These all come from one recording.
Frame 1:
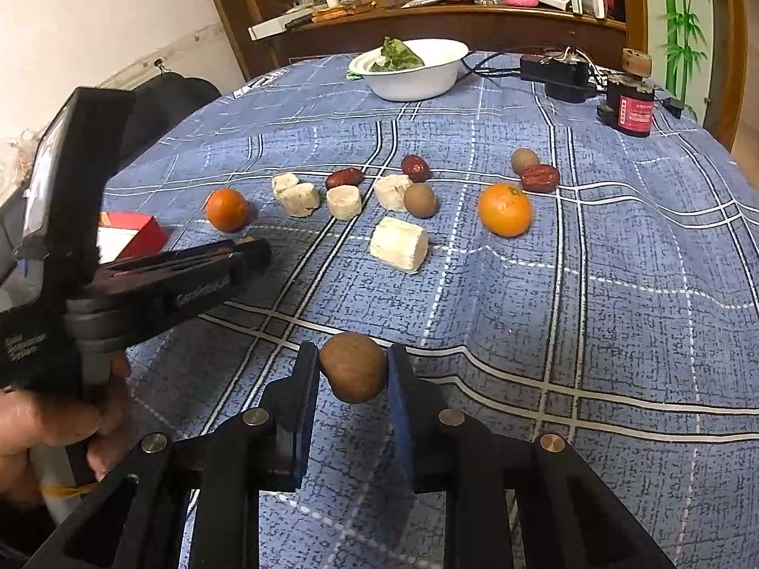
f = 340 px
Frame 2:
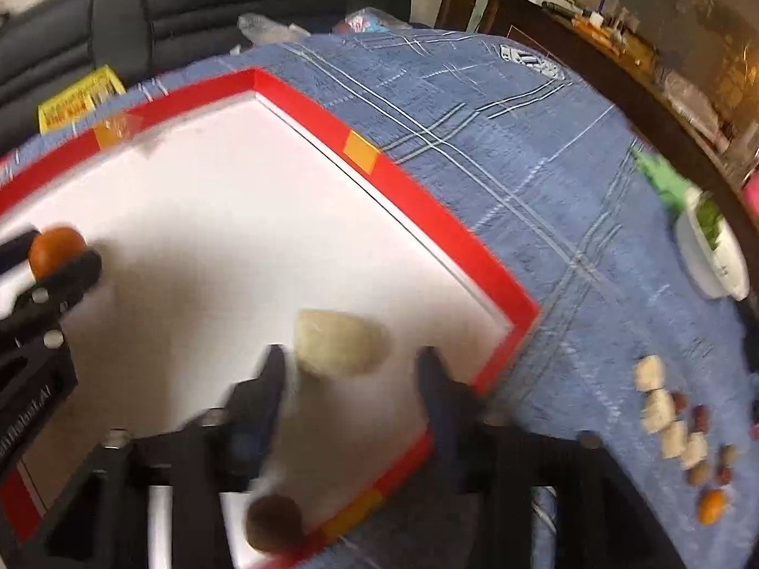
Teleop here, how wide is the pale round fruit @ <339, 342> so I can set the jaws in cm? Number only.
2.7
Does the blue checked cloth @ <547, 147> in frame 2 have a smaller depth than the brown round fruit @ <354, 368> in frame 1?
No
